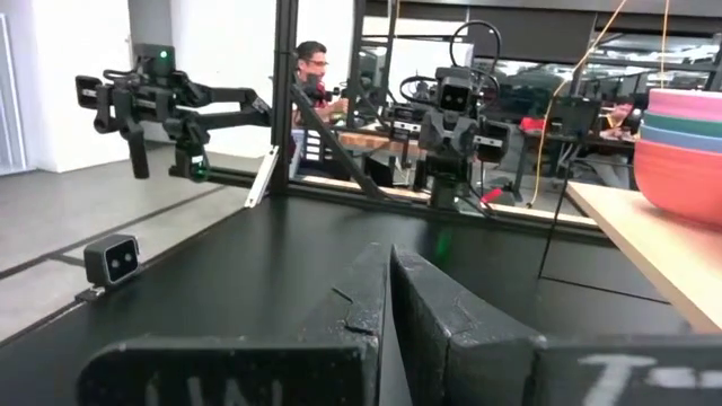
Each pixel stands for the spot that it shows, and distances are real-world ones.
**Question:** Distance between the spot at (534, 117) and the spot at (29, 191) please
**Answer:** 467.6 cm

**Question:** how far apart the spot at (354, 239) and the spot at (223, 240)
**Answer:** 20.7 cm

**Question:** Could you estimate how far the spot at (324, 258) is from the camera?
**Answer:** 53.5 cm

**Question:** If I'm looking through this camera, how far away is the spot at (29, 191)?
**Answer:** 312.1 cm

